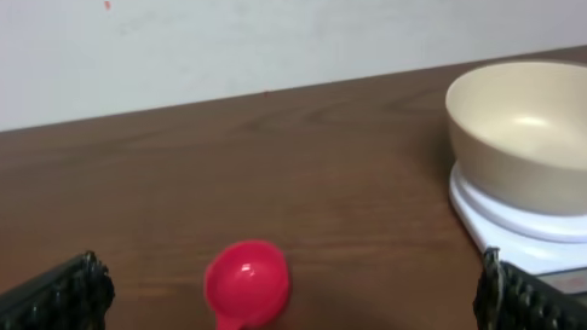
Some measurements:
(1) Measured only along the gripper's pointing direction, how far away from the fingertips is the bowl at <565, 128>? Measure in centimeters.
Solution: 27.1 centimeters
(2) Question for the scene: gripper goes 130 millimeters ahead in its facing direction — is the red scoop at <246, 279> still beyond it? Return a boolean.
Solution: true
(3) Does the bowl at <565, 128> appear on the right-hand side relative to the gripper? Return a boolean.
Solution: true
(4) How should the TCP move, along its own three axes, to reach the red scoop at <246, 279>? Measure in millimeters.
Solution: 40 millimeters to the left; 171 millimeters down; 168 millimeters forward
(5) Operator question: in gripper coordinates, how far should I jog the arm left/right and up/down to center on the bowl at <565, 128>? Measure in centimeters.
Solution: 25.9 centimeters to the right; 8.1 centimeters down
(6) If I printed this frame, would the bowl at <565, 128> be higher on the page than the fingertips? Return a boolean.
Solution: true
